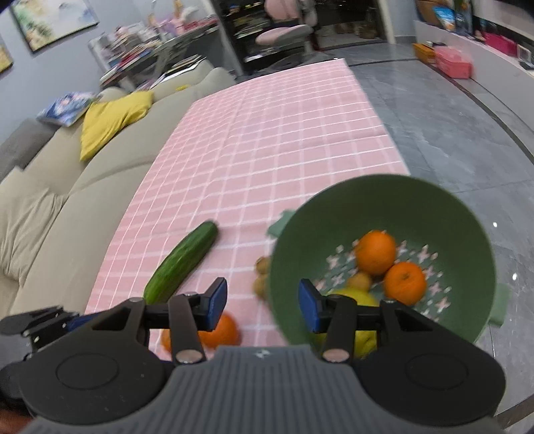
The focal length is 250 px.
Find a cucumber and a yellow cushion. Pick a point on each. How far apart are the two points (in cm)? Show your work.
Cucumber: pixel (195, 246), depth: about 33.9 cm
Yellow cushion: pixel (104, 119), depth: about 106.0 cm
Offset across the image: about 97.0 cm
Depth offset = 106.0 - 33.9 = 72.1 cm
Straight-line distance = sqrt(offset across the image^2 + depth offset^2) = sqrt(97.0^2 + 72.1^2) = 120.9 cm
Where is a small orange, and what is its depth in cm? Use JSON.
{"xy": [405, 282], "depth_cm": 20.2}
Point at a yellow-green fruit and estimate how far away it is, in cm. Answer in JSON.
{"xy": [360, 280], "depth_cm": 23.0}
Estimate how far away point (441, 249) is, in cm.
21.4
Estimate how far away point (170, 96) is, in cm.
113.5
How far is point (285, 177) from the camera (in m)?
0.409
